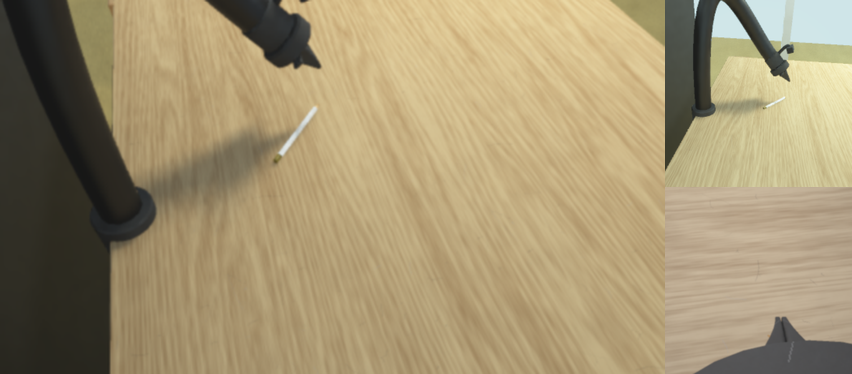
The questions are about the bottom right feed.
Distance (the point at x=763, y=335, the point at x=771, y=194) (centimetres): 15.6
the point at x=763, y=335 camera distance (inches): 7.9
